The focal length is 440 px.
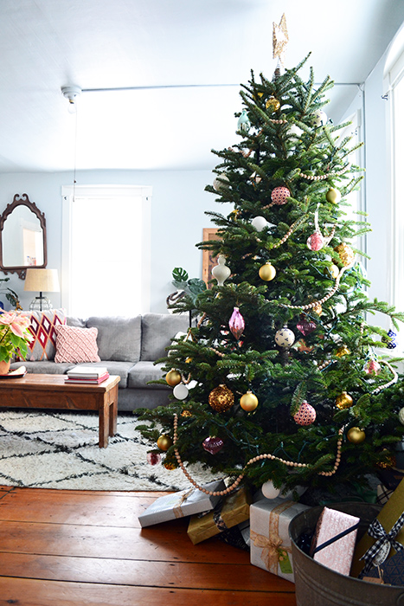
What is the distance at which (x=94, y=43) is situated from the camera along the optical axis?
9.78 feet

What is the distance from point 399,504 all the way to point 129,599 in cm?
90

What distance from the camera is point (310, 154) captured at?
1740 millimetres

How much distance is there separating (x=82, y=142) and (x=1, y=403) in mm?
3186

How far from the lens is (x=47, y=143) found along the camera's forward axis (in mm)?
5047

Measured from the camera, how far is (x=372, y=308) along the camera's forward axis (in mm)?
1696

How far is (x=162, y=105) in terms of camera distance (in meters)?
3.96

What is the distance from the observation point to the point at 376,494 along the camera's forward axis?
1.67 metres

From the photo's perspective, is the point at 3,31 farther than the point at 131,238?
No

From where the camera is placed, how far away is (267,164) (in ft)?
5.88

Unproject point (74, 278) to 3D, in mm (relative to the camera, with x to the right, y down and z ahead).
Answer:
(-1800, -349, 6273)

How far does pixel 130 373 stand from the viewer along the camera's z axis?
391 centimetres

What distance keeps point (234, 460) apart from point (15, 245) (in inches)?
215

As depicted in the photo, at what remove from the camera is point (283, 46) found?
2.02 m

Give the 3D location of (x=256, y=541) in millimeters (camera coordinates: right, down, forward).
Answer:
(198, 866, 1611)

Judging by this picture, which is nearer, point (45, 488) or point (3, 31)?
point (45, 488)

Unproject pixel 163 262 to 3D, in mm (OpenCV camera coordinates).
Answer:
(-536, -554, 6105)

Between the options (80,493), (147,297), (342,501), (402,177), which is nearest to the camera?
(342,501)

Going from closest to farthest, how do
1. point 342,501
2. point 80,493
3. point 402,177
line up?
point 342,501
point 80,493
point 402,177

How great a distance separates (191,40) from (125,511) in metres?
2.85

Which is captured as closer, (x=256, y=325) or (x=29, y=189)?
(x=256, y=325)

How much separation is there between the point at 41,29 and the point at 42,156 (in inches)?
111

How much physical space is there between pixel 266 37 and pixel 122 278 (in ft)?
12.9
